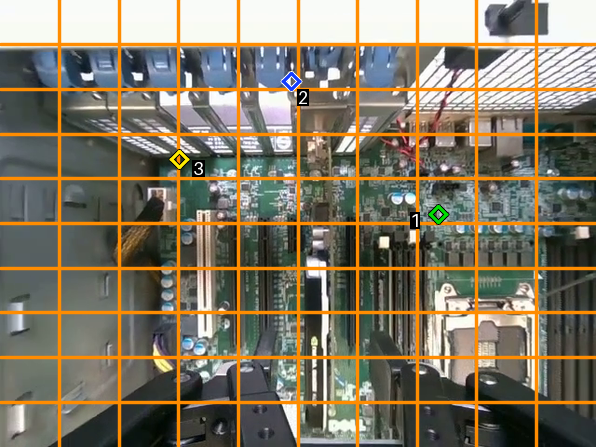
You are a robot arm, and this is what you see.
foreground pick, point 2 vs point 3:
Point 2.
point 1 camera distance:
25.8 centimetres.
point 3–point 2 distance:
13.8 centimetres.
